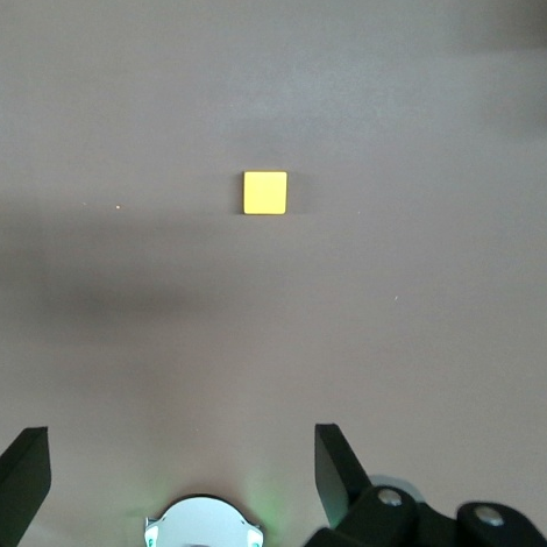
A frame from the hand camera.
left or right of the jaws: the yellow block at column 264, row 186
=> Right
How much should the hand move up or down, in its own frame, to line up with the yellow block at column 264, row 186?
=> 0.114 m up
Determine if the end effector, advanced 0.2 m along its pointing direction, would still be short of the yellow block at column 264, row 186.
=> Yes
